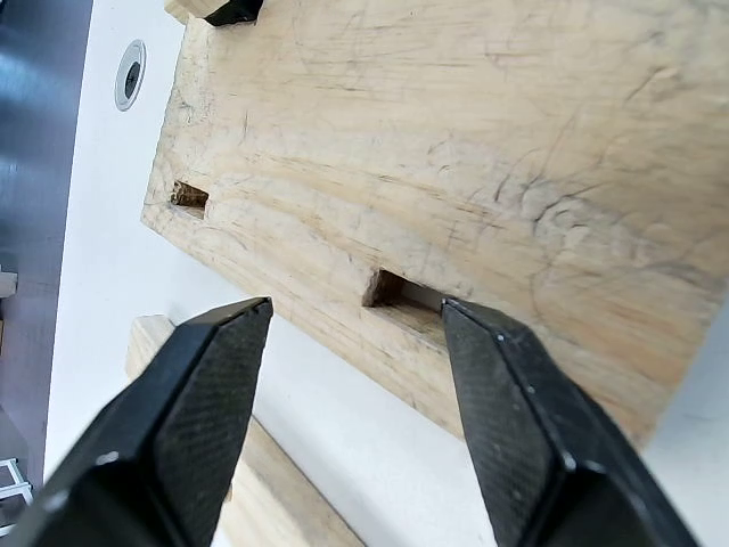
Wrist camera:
What's the depth of the notch @ (394, 292) in this frame (m)?
It's about 0.116 metres away.
What's the range from the camera to the spot at pixel (652, 206) (m)?
Estimated at 0.068 metres.
Estimate how far the notch @ (394, 292) lies from the spot at pixel (560, 30) in the physical scene. Measure in m.
My estimate is 0.079 metres.
How far back from the lens is the spot at pixel (560, 30) (m)?
Close to 0.079 metres.
